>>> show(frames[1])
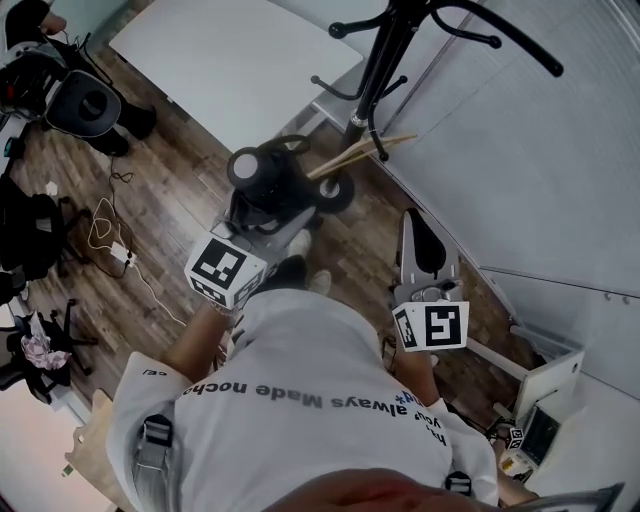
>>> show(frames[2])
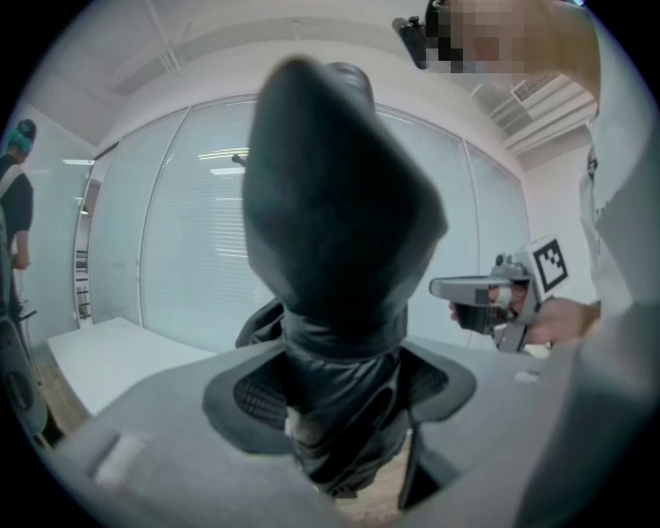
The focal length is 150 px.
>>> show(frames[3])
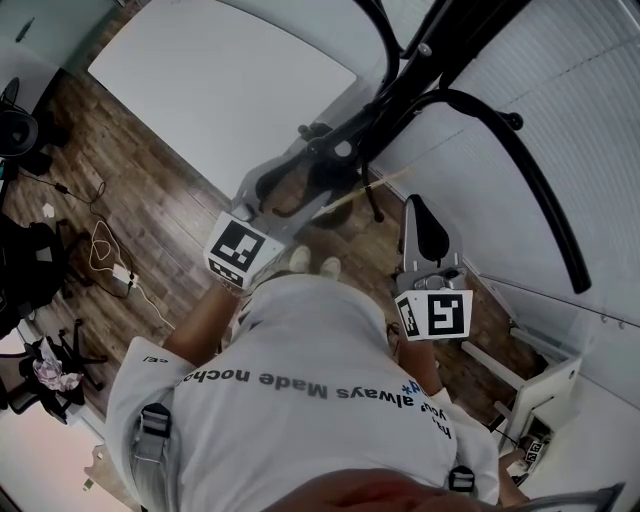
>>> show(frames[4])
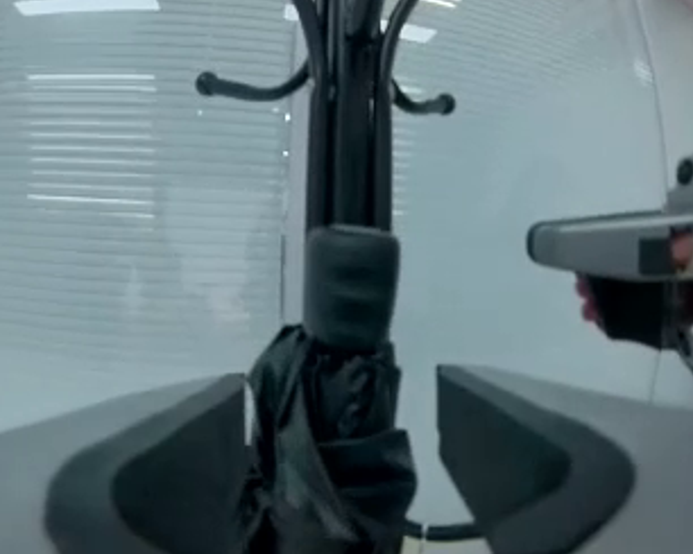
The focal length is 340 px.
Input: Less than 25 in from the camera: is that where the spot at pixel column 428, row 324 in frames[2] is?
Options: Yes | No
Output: No
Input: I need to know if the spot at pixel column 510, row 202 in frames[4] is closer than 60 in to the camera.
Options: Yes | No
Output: Yes
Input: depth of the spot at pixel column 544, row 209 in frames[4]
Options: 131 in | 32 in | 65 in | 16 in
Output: 32 in
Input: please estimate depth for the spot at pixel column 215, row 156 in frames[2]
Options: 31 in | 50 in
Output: 31 in
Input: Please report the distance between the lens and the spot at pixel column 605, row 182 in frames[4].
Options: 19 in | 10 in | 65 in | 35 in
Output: 35 in
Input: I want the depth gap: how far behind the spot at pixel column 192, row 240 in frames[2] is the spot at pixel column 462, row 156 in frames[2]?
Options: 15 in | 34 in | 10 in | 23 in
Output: 10 in
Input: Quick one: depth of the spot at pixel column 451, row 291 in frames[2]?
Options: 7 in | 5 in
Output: 7 in
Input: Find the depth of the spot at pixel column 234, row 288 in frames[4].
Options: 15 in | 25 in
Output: 25 in
